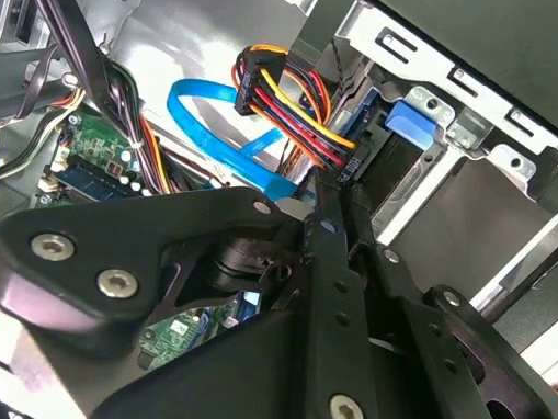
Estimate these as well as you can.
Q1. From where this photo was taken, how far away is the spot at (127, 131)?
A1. The image puts the spot at (127, 131) at a depth of 0.255 m.

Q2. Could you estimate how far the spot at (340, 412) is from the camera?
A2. The spot at (340, 412) is at a depth of 0.063 m.

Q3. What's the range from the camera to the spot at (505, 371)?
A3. Seen from the camera, the spot at (505, 371) lies at a depth of 0.098 m.

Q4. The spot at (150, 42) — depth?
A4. The camera is separated from the spot at (150, 42) by 0.304 m.

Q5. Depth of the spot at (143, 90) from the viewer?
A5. Seen from the camera, the spot at (143, 90) lies at a depth of 0.318 m.

